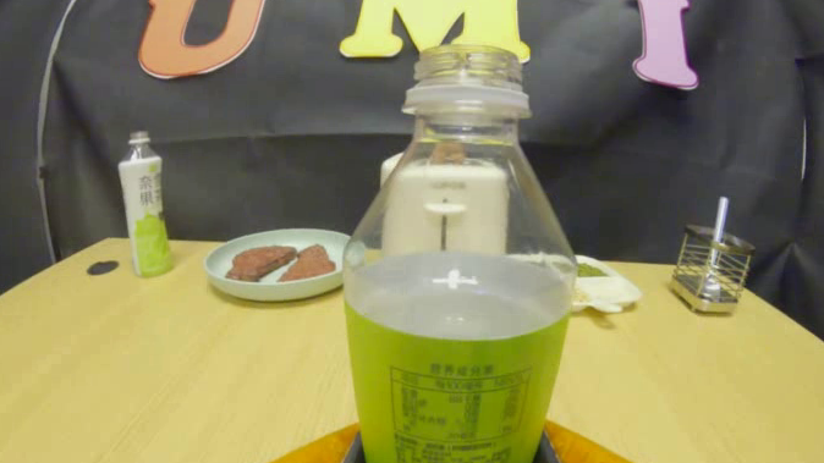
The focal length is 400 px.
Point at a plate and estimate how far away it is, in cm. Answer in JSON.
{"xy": [272, 292], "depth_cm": 36.3}
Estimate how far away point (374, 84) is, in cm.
54.2
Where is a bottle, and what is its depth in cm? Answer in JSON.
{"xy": [461, 268], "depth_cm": 8.6}
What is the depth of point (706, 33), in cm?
51.5
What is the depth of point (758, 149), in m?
0.62
